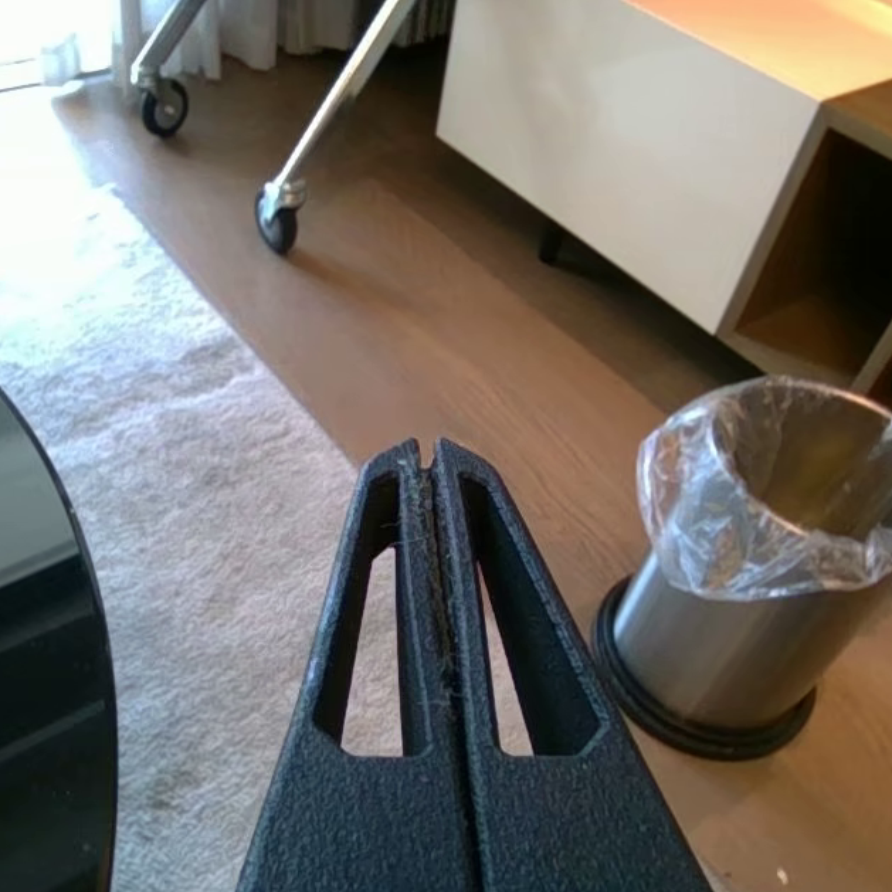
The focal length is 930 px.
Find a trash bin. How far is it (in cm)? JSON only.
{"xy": [750, 594], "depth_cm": 68.3}
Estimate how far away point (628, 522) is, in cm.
112.5
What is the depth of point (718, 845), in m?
0.856
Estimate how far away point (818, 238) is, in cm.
111.9
